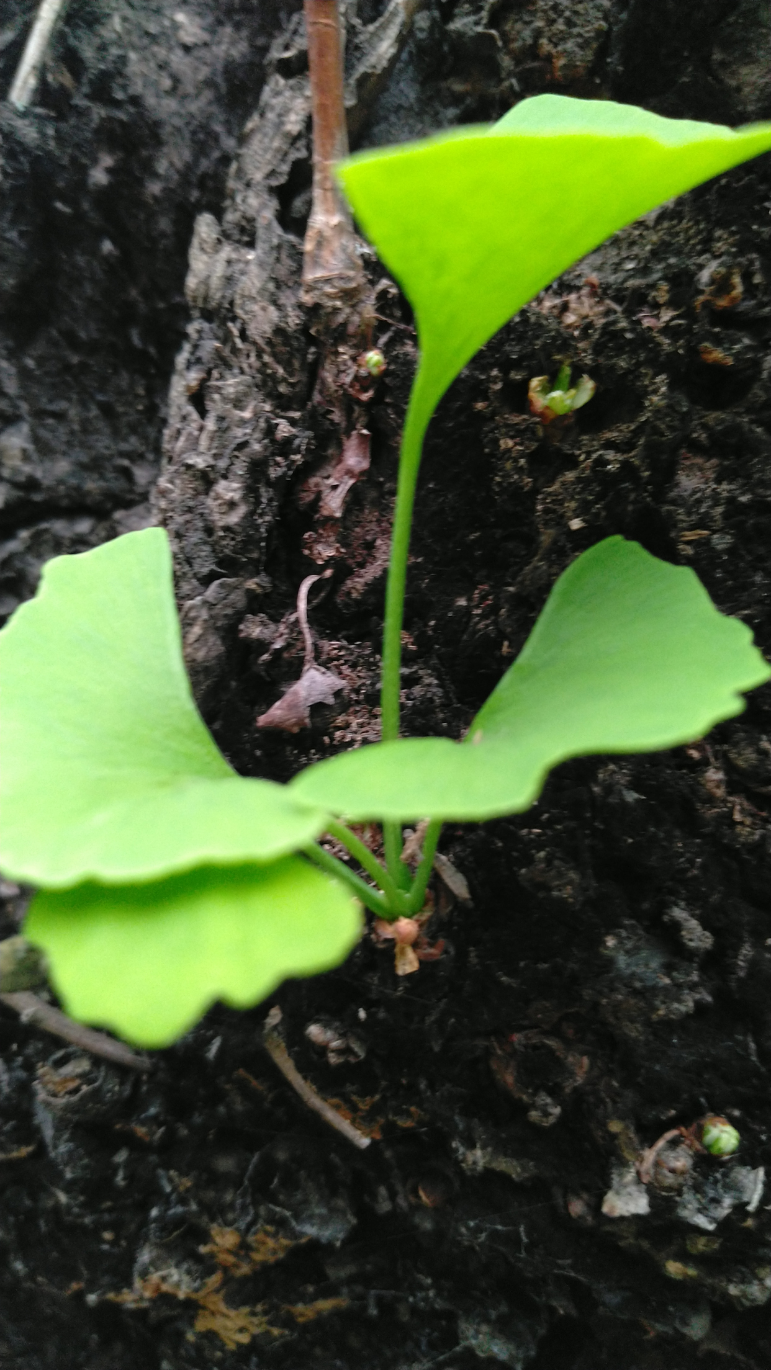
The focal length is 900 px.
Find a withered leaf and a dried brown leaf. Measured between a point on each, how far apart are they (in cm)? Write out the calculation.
Withered leaf: pixel (344, 473), depth ≈ 12.8 cm
Dried brown leaf: pixel (302, 700), depth ≈ 12.2 cm
Offset across the image ≈ 3.2 cm
Depth offset = 12.8 - 12.2 = 0.6 cm
Distance = √(offset across the image² + depth offset²) = √(3.2² + 0.6²) = 3.3 cm
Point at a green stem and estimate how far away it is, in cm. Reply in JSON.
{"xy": [396, 607], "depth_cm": 9.7}
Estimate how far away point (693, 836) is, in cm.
11.3
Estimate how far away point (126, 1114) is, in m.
0.14
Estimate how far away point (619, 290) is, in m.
0.12
